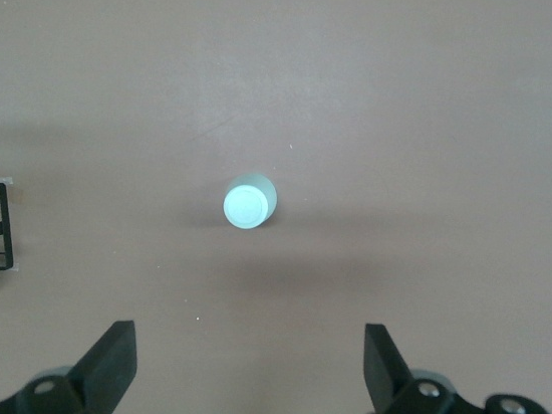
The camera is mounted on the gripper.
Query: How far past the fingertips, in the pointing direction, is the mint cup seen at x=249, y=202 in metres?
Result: 0.330 metres.
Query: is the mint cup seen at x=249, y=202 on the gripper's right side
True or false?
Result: False.
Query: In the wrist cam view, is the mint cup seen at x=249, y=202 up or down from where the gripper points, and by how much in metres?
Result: 0.008 metres up.
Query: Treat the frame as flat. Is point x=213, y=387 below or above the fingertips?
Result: Below.
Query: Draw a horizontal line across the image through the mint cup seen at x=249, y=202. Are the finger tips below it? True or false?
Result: True.
